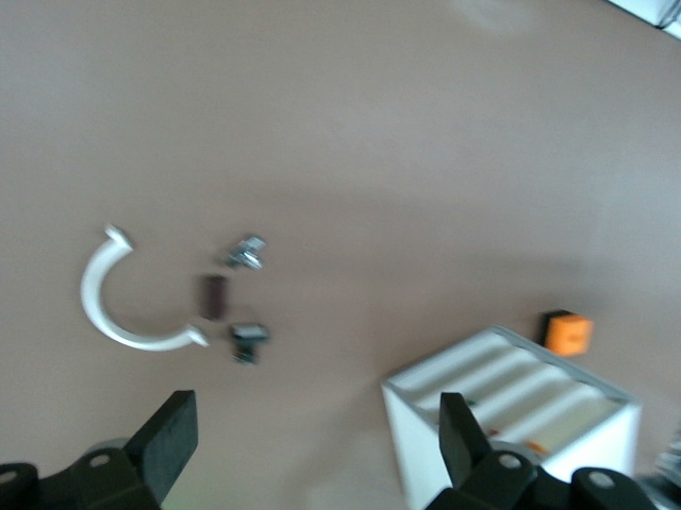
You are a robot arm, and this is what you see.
Measure how far the table near <314, 425> and the spot at pixel <18, 409> are from each other. In cm, please. Answer in JSON. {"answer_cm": 43.9}
How far off is the table near <314, 425> from whoever took this picture? In cm, please. Answer in JSON. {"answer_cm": 74.2}
please estimate depth for the spot at pixel <371, 445>
In cm, please. Answer in JSON. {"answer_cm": 81.4}
